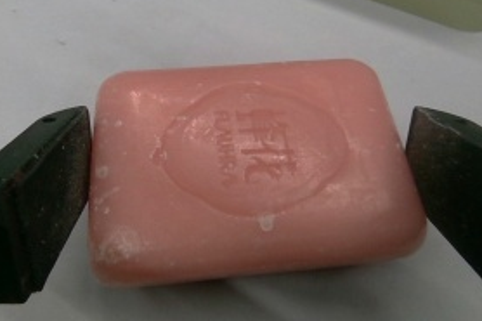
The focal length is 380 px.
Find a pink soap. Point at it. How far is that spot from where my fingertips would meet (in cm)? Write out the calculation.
Where the fingertips would meet: at (245, 134), depth: about 11.2 cm
Pink soap: at (254, 181), depth: about 7.5 cm
Forward = object depth - fingertip depth = 7.5 - 11.2 = -3.7 cm
Right of the fingertips: about -0.1 cm
Down from the fingertips: about 0.7 cm
Straight-line distance = sqrt(forward^2 + right^2 + down^2) = sqrt((-3.7)^2 + (-0.1)^2 + 0.7^2) = 3.8 cm
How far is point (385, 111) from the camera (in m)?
0.09
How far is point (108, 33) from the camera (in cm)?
14.0
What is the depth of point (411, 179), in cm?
8.0
